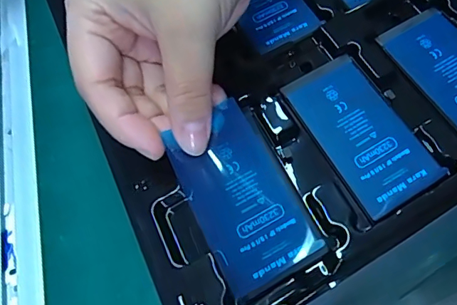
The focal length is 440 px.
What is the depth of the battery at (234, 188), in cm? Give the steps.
Opposite edges: (218, 104), (304, 267)
Real size: about 8.8 cm
Apparent size = sqrt((304 - 218)^2 + (267 - 104)^2) = 184 px
Depth = focal length * real size / apparent size = 440 * 8.8 / 184 = 21.0 cm
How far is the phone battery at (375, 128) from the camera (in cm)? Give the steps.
Opposite edges: (320, 67), (412, 199)
Real size: about 8.2 cm
Apparent size = sqrt((412 - 320)^2 + (199 - 67)^2) = 161 px
Depth = focal length * real size / apparent size = 440 * 8.2 / 161 = 22.4 cm
